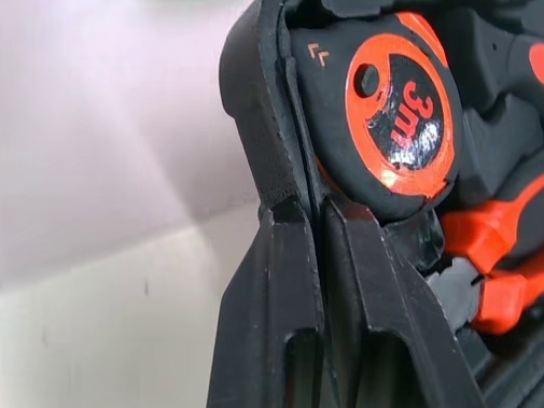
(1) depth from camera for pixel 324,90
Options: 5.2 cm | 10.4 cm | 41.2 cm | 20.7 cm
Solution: 10.4 cm
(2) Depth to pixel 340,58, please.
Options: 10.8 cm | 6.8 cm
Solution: 10.8 cm
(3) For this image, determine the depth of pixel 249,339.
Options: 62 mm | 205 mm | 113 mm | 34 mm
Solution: 62 mm
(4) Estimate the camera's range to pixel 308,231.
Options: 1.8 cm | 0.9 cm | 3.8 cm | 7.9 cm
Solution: 7.9 cm
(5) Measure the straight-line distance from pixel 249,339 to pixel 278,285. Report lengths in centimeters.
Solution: 0.9 cm
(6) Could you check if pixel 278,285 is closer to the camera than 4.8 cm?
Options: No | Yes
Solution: No
